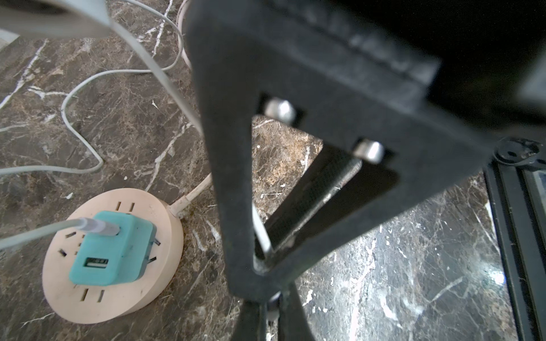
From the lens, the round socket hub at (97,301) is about 15 cm away.
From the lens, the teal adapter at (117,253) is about 12 cm away.
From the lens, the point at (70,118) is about 25 cm away.
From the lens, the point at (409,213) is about 22 cm away.
